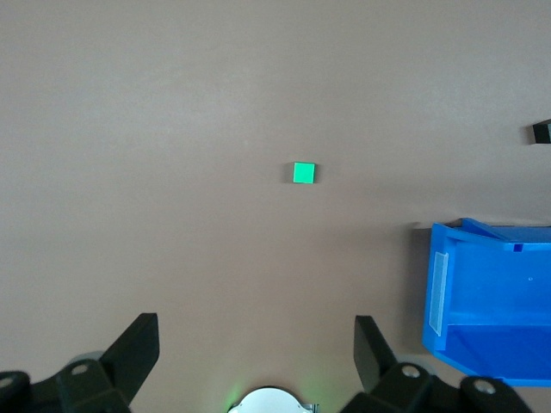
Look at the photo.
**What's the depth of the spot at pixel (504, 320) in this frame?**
Somewhere near 663 millimeters.

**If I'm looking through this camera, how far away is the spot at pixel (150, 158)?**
Approximately 637 millimeters.

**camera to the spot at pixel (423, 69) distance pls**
Around 579 millimeters.

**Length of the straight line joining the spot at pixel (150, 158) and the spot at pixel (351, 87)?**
The distance is about 397 millimeters.

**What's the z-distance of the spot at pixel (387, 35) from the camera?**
About 571 millimeters.

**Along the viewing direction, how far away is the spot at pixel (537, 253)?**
Around 632 millimeters.

